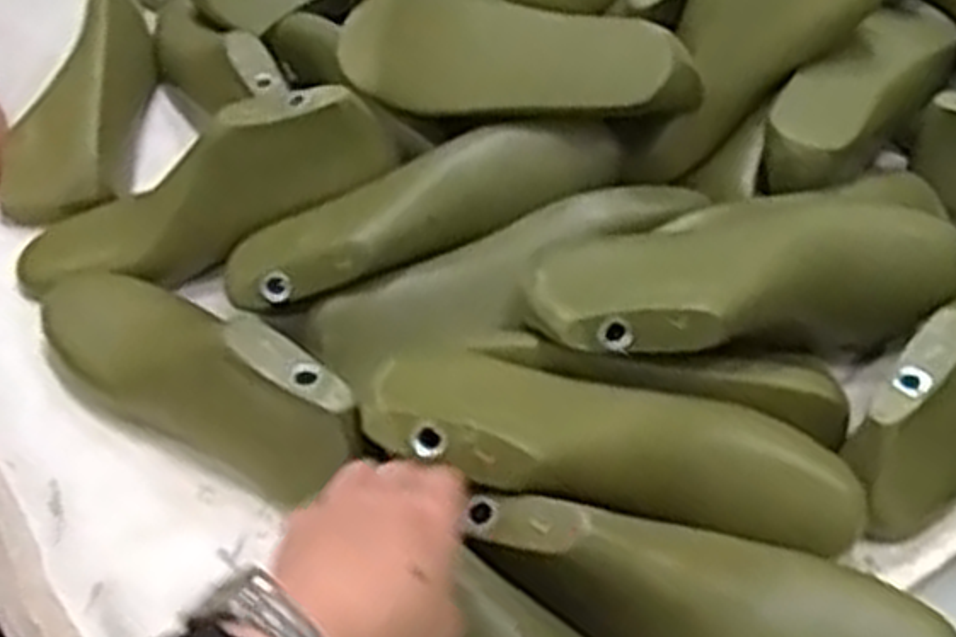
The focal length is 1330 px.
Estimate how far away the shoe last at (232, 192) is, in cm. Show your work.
Edge pixels: (29, 295), (373, 106)
True size ≈ 23.8 cm
Apparent size = √((373 - 29)² + (295 - 106)²) = 393 px
Distance from the camera = focal length · true size / apparent size = 1330 · 23.8 / 393 = 80.5 cm
